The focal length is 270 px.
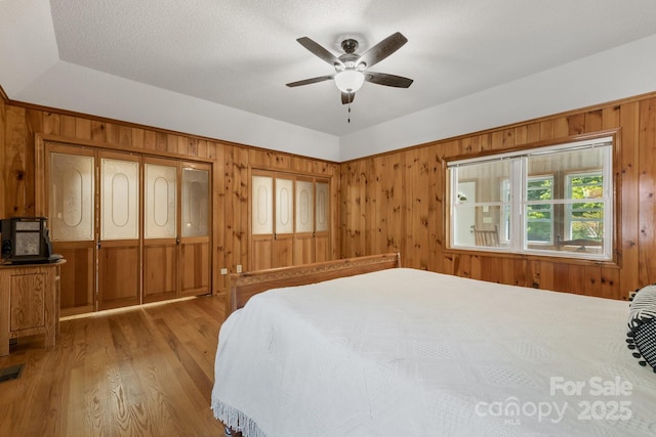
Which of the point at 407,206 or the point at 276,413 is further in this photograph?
the point at 407,206

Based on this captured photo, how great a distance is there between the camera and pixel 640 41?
240cm

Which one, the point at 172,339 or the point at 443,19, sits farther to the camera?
the point at 172,339

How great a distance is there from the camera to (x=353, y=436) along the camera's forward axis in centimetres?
88

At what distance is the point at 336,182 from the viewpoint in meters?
5.52

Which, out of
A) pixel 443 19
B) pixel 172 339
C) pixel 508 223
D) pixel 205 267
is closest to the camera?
pixel 443 19

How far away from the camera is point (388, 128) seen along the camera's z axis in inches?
174

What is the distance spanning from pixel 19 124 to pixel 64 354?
2.38 meters

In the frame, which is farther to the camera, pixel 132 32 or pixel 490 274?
pixel 490 274

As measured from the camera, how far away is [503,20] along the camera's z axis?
7.11ft

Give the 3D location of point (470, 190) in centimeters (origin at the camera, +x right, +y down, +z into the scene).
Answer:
(193, -37, 365)

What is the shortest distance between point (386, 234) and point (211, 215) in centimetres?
278

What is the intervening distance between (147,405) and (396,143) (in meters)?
4.20

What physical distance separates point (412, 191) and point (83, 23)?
4008 mm

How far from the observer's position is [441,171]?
12.5 ft

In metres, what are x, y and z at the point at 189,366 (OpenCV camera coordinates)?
(-1.10, 1.18, 2.14)

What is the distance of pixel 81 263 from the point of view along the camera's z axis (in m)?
3.13

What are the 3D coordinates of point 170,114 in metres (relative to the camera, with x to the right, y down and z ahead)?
(-2.04, -1.36, 3.52)

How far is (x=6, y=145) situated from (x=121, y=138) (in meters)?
0.95

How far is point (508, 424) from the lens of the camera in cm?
65

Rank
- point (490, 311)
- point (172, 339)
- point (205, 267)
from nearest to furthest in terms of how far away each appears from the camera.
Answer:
1. point (490, 311)
2. point (172, 339)
3. point (205, 267)

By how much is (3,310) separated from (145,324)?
1061mm

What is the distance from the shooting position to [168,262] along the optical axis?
12.1 ft
